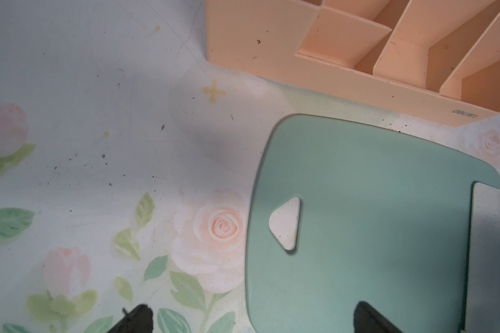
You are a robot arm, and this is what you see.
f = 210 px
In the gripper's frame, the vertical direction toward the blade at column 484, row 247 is down.
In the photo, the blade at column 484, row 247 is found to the right of the gripper.
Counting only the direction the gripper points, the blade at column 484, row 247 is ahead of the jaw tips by 14.5 cm.
